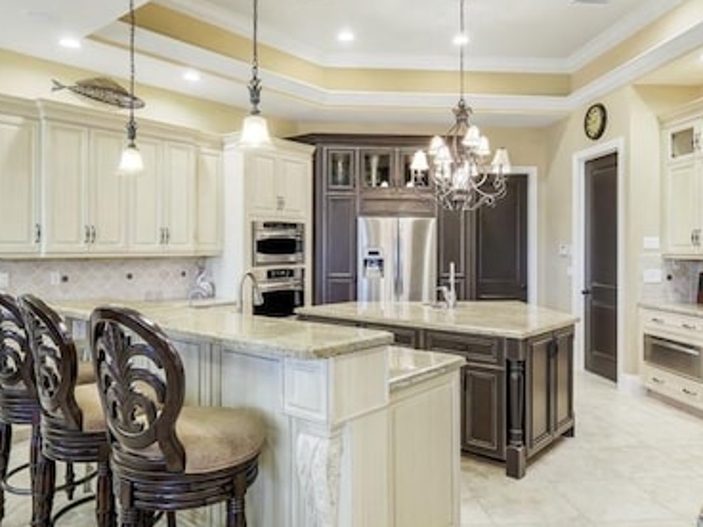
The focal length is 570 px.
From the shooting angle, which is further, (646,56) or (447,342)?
(646,56)

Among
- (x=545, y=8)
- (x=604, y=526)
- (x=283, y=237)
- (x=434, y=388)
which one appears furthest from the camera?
(x=283, y=237)

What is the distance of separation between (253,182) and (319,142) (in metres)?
1.18

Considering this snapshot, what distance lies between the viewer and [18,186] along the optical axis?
4038 mm

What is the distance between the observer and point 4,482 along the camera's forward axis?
2.60 metres

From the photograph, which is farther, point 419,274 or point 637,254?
point 419,274

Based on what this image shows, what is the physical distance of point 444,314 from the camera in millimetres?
3999

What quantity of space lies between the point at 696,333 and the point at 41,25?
5.26 metres

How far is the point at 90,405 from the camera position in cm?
216

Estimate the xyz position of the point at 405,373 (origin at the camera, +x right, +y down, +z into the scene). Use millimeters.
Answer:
(208, 423, 2194)

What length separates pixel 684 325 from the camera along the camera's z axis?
4628mm

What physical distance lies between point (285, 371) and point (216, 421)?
0.30 m

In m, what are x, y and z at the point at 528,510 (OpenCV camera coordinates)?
(0.90, 1.27, 2.94)

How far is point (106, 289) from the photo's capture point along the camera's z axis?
189 inches

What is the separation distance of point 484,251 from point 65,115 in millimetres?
4535

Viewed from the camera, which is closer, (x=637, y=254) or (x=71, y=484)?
(x=71, y=484)

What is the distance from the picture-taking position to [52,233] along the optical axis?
417cm

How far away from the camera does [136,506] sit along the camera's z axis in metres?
1.73

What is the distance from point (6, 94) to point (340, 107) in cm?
307

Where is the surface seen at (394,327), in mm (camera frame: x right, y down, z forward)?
(286, 431, 3831)

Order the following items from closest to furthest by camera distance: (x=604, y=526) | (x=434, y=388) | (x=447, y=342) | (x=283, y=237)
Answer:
1. (x=434, y=388)
2. (x=604, y=526)
3. (x=447, y=342)
4. (x=283, y=237)

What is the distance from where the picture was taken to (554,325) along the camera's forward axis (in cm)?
364

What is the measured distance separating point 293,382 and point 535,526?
1678 mm
